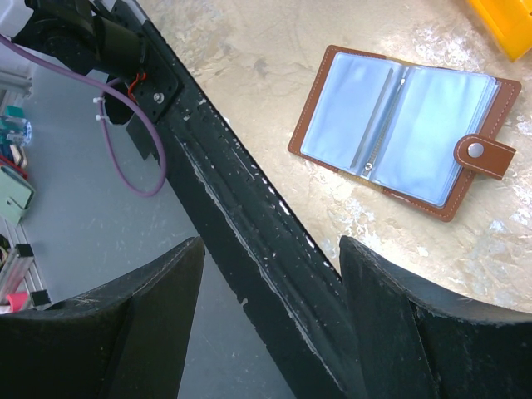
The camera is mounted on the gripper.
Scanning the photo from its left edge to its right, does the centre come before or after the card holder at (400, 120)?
Before

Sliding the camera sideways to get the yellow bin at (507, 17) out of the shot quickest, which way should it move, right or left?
Left

